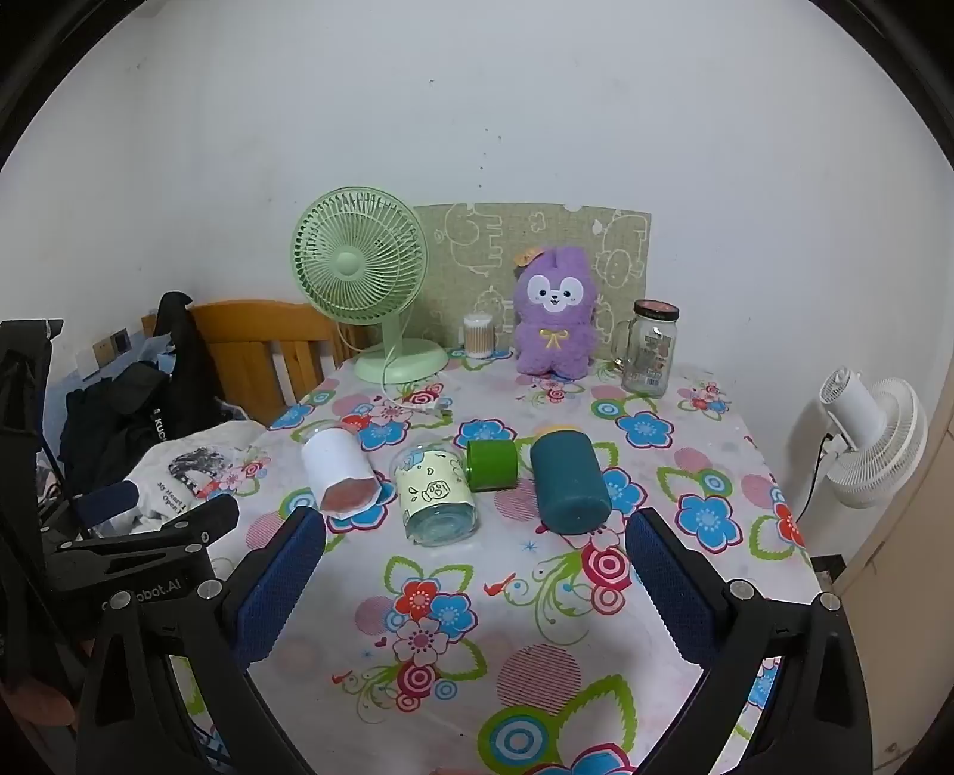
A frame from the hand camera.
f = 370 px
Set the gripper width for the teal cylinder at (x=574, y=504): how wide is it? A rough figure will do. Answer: Close to 63 mm.
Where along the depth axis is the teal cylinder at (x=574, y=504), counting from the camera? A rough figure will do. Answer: About 297 mm from the camera.
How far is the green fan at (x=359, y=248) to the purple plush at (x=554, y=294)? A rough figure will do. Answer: Straight line: 309 mm.
